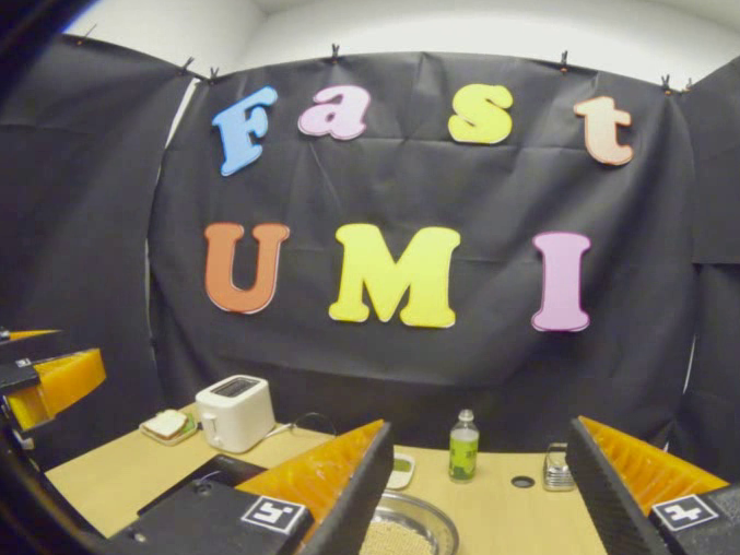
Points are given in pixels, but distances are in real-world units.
**Question:** Checking: how far is the spot at pixel (366, 342) from the spot at pixel (434, 246)?
**Answer:** 35.5 centimeters

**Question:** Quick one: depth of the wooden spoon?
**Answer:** This photo doesn't show any wooden spoon.

**Question:** I want to know how far the spot at pixel (319, 203) is from the camera.
**Answer:** 103.2 centimeters

**Question:** Depth to the metal holder, please.
**Answer:** 55.5 centimeters

**Question:** Give the pixel coordinates of a green bottle.
**Answer:** (464, 447)

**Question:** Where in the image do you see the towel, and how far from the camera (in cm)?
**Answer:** This photo doesn't show any towel.

**Question:** How far does the camera sit from the white toaster?
**Answer:** 73.5 centimeters

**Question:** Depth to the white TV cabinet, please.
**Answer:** I can't answer that: there isn't a white TV cabinet in the photo.

